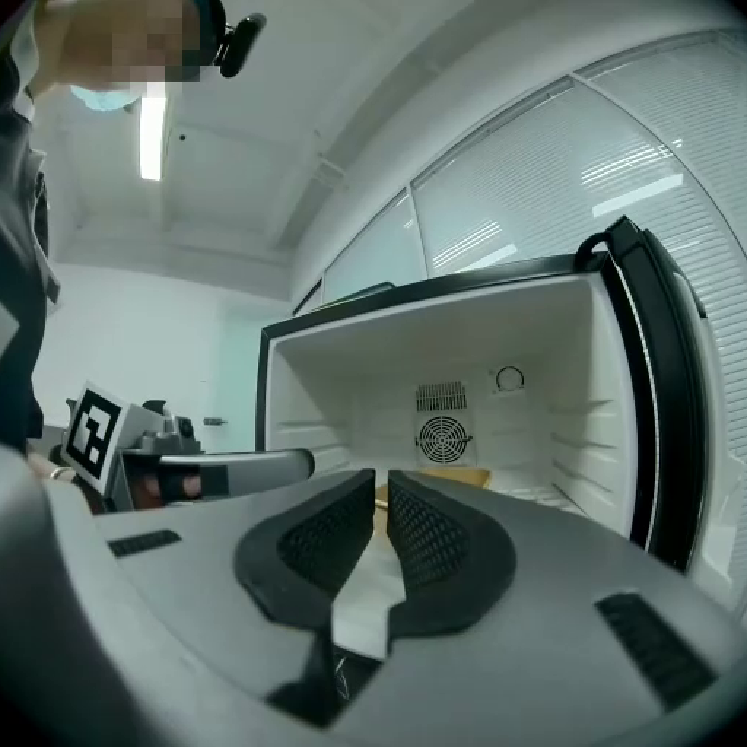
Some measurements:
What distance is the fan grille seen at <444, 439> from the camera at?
About 13.9 inches from the camera.

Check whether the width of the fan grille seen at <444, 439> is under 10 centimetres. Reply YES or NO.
YES.

